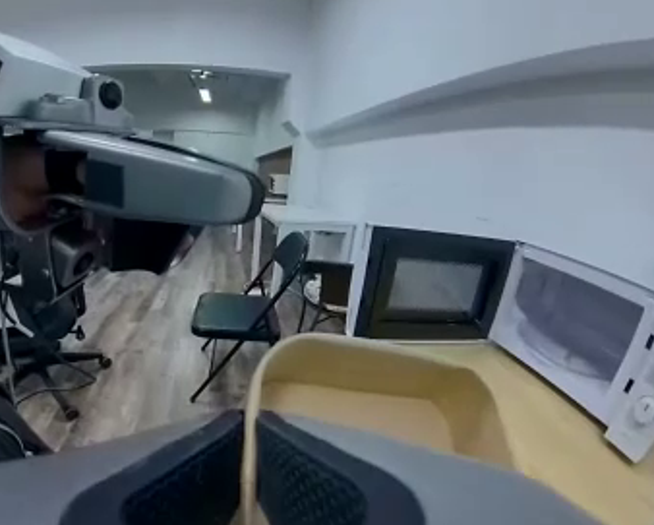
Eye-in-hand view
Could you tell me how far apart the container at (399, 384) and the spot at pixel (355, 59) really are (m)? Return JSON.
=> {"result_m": 2.26}
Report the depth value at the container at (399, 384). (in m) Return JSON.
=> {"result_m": 0.17}
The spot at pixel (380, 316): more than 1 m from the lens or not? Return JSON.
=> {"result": false}
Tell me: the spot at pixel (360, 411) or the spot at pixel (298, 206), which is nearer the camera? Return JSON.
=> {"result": "spot at pixel (360, 411)"}
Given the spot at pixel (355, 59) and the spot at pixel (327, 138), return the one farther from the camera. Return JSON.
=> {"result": "spot at pixel (327, 138)"}
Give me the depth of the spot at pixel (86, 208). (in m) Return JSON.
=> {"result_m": 0.10}
